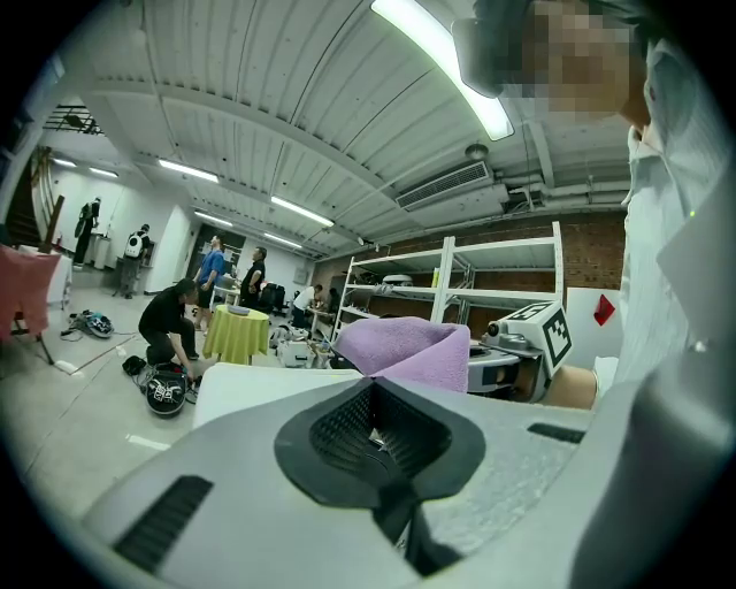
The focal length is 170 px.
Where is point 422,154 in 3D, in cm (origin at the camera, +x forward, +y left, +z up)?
(169.2, -61.8, 163.5)

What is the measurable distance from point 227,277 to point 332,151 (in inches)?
128.08

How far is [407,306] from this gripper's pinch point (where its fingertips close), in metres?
2.81

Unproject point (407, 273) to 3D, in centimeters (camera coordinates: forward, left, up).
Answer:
(299.8, -65.7, 35.0)

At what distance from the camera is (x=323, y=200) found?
3.19 m

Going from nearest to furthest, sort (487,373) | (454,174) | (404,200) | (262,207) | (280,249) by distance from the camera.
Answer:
(487,373)
(454,174)
(404,200)
(262,207)
(280,249)

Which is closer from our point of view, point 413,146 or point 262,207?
point 413,146

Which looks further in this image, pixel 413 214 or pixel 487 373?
pixel 413 214

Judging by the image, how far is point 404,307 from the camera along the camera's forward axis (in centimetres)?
289.6

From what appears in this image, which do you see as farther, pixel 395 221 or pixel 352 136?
pixel 395 221

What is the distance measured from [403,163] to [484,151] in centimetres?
113.9

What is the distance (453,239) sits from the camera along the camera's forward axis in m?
1.72

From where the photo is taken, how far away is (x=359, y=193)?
9.122 ft

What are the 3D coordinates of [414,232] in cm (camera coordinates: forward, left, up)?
(305.5, -81.5, 110.8)

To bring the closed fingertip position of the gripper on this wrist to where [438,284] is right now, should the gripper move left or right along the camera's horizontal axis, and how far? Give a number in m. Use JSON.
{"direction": "right", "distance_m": 0.688}

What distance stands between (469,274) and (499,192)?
3.403 ft

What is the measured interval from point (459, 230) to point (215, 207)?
6269 mm

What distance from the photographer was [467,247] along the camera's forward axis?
1592 millimetres

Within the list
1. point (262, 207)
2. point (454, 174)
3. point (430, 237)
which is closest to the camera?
point (454, 174)

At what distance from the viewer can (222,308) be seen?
1.53 meters

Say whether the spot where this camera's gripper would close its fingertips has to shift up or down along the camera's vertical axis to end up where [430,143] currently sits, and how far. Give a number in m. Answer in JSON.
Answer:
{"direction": "up", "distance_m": 1.696}

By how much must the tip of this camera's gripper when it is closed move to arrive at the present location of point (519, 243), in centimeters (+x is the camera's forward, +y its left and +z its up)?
(104.6, -122.5, 46.7)

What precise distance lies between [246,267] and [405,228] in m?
4.97

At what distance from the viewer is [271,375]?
0.54 metres

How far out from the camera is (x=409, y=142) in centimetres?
156.0

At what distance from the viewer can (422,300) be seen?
2638 millimetres

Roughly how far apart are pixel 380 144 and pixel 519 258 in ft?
6.46
